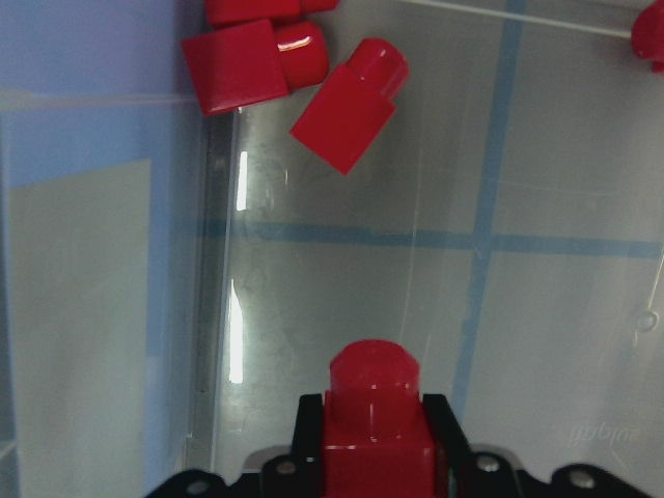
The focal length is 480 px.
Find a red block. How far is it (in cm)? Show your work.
Pixel: (347, 114)
Edges: (317, 154), (396, 50)
Size in pixels = √((396 - 317)² + (154 - 50)²) = 131 px
True size ≈ 5.6 cm
Depth = focal length · true size / size in pixels = 480 · 5.6 / 131 = 20.5 cm
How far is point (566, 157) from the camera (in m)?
0.26
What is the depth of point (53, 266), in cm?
12.2
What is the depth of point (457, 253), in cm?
26.8
